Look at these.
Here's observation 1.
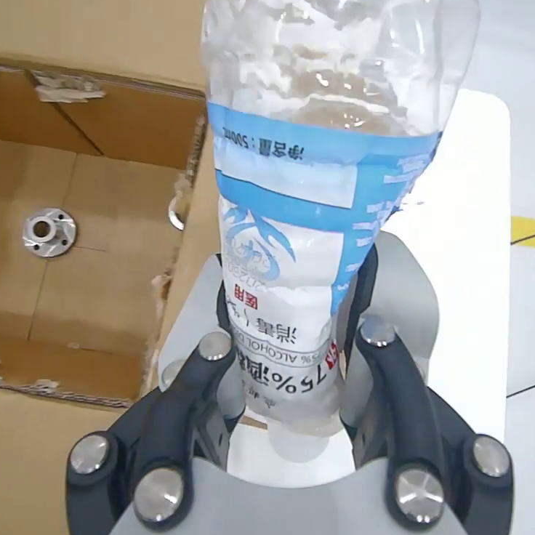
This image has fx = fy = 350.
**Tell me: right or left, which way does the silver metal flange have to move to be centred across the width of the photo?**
right

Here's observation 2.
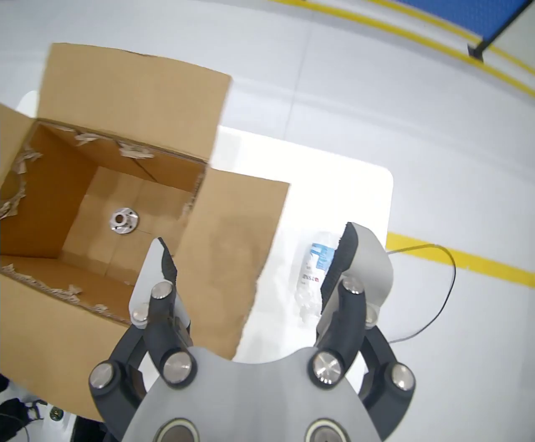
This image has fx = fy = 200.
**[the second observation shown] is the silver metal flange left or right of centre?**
left

